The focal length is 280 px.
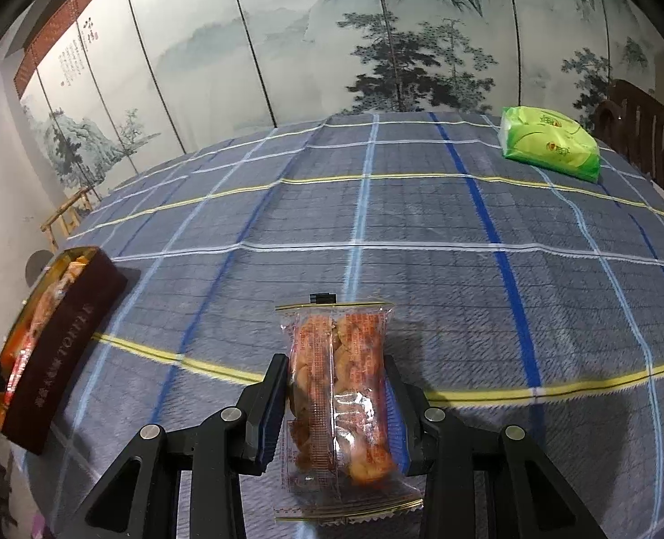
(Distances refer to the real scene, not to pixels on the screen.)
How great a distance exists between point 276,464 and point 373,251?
0.15 metres

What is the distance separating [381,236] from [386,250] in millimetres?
16

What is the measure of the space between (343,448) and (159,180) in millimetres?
625

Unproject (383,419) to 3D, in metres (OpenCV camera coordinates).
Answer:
(0.020, 0.056, 0.092)

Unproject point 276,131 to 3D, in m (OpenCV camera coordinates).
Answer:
(-0.113, -0.289, 0.517)

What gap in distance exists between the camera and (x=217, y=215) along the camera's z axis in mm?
289

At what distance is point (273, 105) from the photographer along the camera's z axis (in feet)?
3.14

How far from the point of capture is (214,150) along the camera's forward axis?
52.7 cm

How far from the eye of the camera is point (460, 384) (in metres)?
0.12

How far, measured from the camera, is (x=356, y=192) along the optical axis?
0.852 feet

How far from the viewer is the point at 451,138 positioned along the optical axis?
0.33 m

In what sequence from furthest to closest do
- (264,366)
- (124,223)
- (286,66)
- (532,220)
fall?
(286,66), (124,223), (532,220), (264,366)

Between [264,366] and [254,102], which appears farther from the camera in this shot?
[254,102]

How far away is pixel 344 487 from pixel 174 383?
127 millimetres

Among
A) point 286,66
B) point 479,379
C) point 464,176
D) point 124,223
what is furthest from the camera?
point 286,66

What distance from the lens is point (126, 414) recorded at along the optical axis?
0.433 ft

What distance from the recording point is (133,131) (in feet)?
3.57

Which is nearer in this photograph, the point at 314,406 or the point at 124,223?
the point at 314,406

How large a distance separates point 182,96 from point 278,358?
132.8 cm

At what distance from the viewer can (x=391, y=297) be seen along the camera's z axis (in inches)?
6.46

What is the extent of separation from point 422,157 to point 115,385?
38.1 centimetres

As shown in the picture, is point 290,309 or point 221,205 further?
point 221,205

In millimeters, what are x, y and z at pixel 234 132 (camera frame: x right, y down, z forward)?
(-422, -611, 1059)
